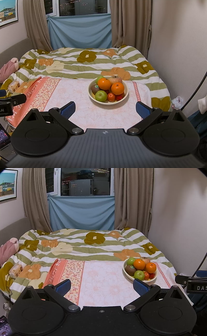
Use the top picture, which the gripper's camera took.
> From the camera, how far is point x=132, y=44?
1.394m
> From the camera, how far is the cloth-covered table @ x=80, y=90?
0.499m
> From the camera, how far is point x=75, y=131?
0.056m
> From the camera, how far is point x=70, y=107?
0.114m
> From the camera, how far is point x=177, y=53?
0.779m
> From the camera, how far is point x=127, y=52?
1.229m
